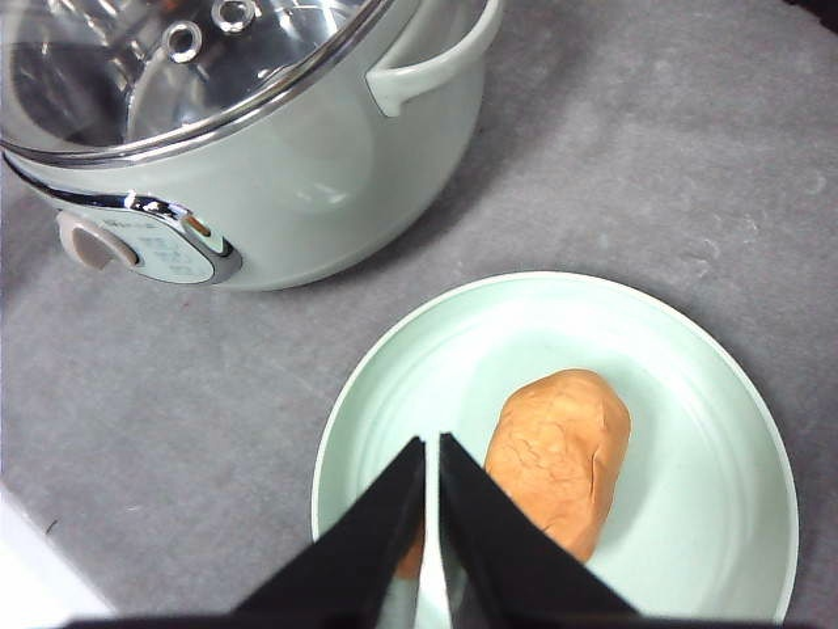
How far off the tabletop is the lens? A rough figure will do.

The camera is 0.29 m above the tabletop.

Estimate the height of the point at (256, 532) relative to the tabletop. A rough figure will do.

Measured up from the tabletop, the point at (256, 532) is at 0.00 m.

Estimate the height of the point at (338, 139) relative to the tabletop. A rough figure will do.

The point at (338, 139) is 0.10 m above the tabletop.

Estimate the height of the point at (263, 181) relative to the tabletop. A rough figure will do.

Relative to the tabletop, the height of the point at (263, 181) is 0.11 m.

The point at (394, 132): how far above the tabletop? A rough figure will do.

The point at (394, 132) is 0.09 m above the tabletop.

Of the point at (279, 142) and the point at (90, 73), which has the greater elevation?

The one that's higher is the point at (279, 142).

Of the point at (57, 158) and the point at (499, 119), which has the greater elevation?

The one that's higher is the point at (57, 158).

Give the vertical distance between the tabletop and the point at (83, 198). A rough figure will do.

Measured up from the tabletop, the point at (83, 198) is at 0.11 m.

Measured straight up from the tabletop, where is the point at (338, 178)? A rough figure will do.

The point at (338, 178) is 0.09 m above the tabletop.

